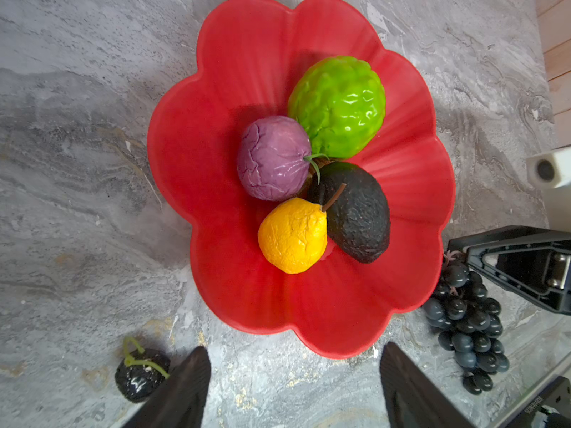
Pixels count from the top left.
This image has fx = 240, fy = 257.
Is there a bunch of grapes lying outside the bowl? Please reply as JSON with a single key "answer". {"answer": "yes"}
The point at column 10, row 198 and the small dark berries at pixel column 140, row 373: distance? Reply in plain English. Estimated: 12.7 cm.
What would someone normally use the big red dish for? Holding or serving food
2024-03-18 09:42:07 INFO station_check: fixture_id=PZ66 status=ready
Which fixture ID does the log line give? PZ66
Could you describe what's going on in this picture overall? A red, petal-edged bowl holding several pieces of what look like artificial fruit sits on a grey marbled surface. A bunch of dark grapes and a small dark round item with a green stem lie outside the bowl. Dark gripper fingers show at the bottom edge, and another black gripper-like device reaches in from the right.
